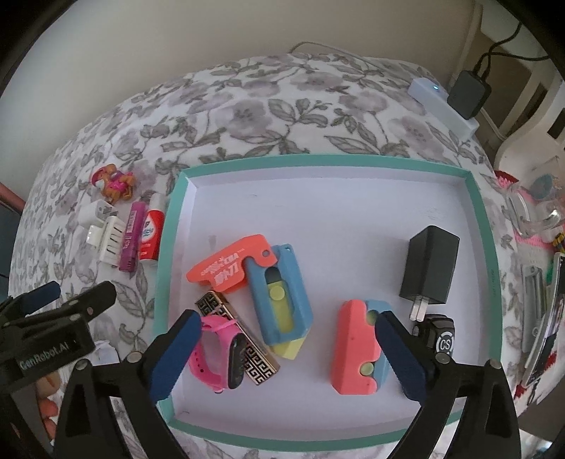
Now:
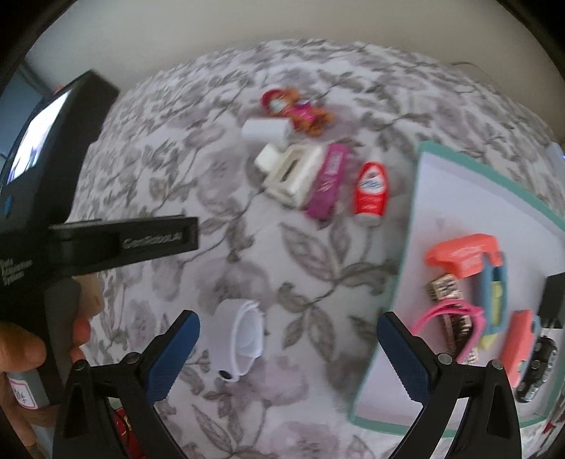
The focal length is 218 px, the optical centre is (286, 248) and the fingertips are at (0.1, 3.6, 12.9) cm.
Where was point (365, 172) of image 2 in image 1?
[144, 222]
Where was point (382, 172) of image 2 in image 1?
[152, 218]
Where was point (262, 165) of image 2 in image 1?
[90, 242]
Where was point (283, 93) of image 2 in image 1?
[103, 171]
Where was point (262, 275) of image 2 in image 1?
[110, 321]
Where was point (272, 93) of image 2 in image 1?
[98, 174]
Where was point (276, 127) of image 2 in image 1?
[92, 210]
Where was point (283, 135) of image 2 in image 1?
[97, 213]
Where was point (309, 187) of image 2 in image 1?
[120, 247]
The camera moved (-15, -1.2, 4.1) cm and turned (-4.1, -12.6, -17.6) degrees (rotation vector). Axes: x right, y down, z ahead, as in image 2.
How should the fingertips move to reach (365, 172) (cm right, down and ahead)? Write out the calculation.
Match in image 1: (144, 222)
Lens distortion: too large to triangulate
Depth ≈ 16.6 cm
Right of the camera ≈ 6.6 cm
Down from the camera ≈ -6.4 cm
Offset = (right, down, depth) − fingertips = (6.6, -6.4, 16.6) − (0.1, 3.6, 12.9) = (6.5, -10.0, 3.7) cm
Between the fingers? no
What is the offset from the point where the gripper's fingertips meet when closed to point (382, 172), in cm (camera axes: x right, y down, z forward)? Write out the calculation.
Match in image 1: (152, 218)
Lens distortion: too large to triangulate
Depth ≈ 16.2 cm
Right of the camera ≈ 8.1 cm
Down from the camera ≈ -6.4 cm
Offset = (right, down, depth) − fingertips = (8.1, -6.4, 16.2) − (0.1, 3.6, 12.9) = (8.0, -10.0, 3.3) cm
Between the fingers? no
